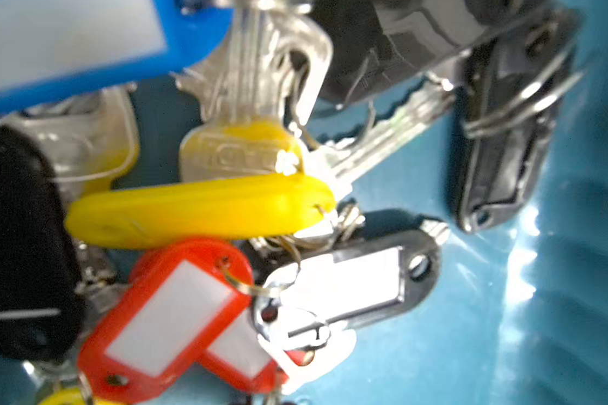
**Question:** After a 90-degree clockwise rotation of the image, is the blue tag located at <4, 25> positioned above or below the red-tagged key located at <178, 307>?
A. below
B. above
**Answer:** B

**Question:** If the red-tagged key located at <178, 307> gets picked up only if it is not closer to the camera than the blue tag located at <4, 25>, does the red-tagged key located at <178, 307> get picked up?
A. yes
B. no
**Answer:** A

**Question:** If the blue tag located at <4, 25> were in the middle of the frame, which direction, right or left, would the camera turn to put the red-tagged key located at <178, 307> there instead?
A. left
B. right
**Answer:** B

